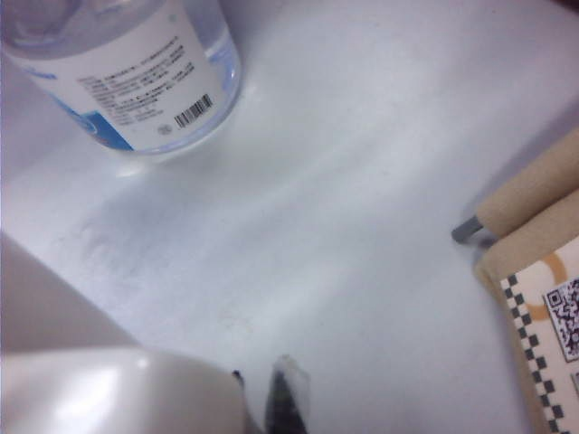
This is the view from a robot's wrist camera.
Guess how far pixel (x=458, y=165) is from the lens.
~17.1 cm.
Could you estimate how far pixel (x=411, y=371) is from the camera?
~14.1 cm.
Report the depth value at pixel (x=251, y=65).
~21.9 cm.
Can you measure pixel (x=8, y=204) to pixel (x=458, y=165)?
~21.7 cm.
